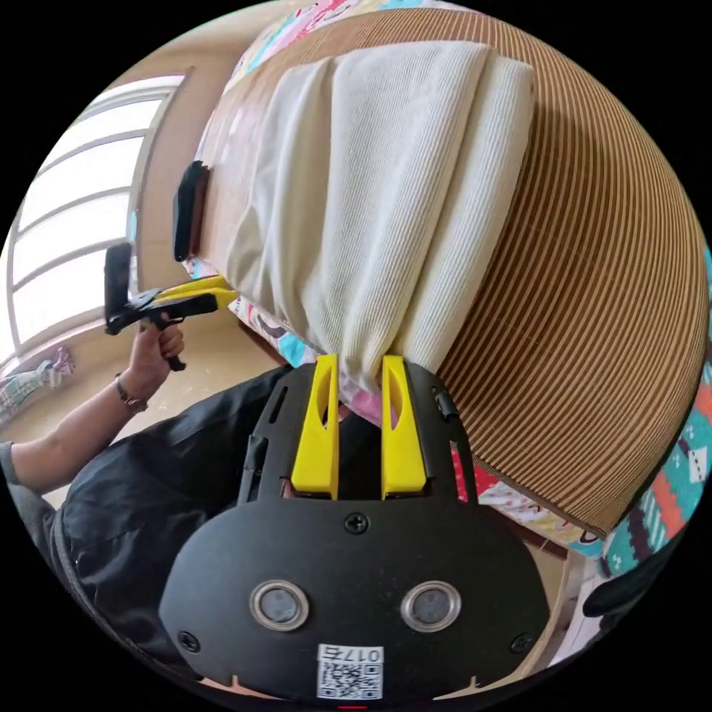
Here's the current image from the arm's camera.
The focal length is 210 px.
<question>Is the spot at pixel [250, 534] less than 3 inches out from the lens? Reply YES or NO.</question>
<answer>YES</answer>
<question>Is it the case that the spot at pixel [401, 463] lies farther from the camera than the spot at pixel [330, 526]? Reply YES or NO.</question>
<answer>YES</answer>
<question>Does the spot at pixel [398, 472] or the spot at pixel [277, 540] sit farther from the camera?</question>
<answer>Comparing the spot at pixel [398, 472] with the spot at pixel [277, 540], the object at greater depth is the spot at pixel [398, 472].</answer>
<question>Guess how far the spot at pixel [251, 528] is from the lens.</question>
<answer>The spot at pixel [251, 528] has a depth from the camera of 1.6 inches.</answer>
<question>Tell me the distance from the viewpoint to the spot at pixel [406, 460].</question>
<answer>The spot at pixel [406, 460] appears at a camera distance of 2.6 inches.</answer>
